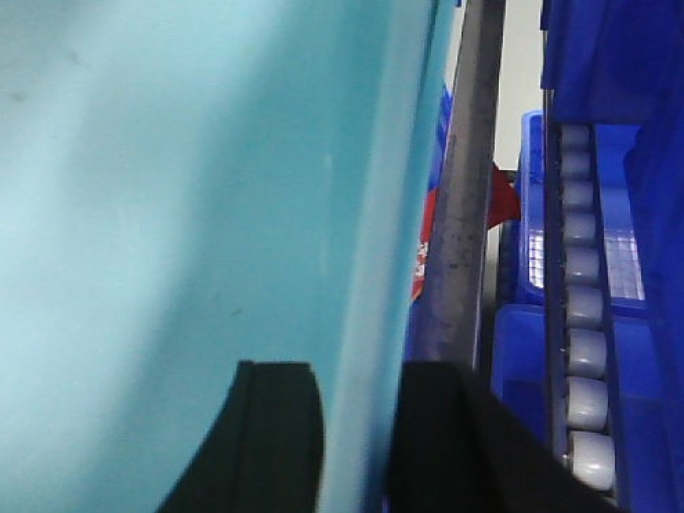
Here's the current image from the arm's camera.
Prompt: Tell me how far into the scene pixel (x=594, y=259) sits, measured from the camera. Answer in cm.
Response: 49.6 cm

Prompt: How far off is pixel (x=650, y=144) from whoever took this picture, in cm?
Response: 49.2 cm

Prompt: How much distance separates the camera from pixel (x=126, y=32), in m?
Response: 0.234 m

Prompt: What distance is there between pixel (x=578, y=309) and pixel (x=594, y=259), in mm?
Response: 48 mm

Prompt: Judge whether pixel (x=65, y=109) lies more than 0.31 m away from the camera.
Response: no

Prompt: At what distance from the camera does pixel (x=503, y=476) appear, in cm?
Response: 8.1 cm

